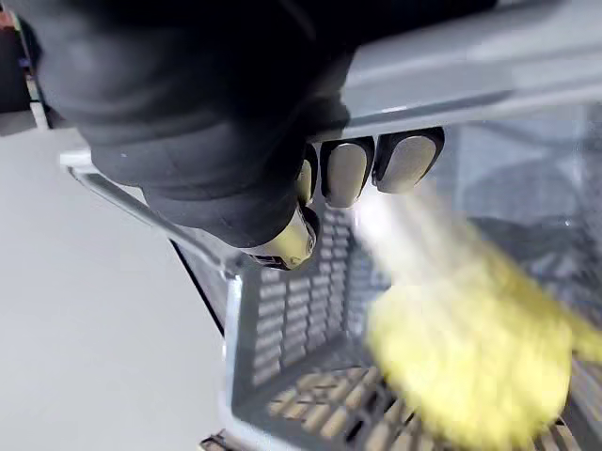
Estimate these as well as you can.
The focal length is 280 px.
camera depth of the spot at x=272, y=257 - 0.105 m
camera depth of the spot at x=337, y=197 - 0.097 m
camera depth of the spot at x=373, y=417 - 0.213 m
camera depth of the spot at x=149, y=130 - 0.052 m
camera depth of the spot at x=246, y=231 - 0.079 m
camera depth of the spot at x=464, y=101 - 0.068 m
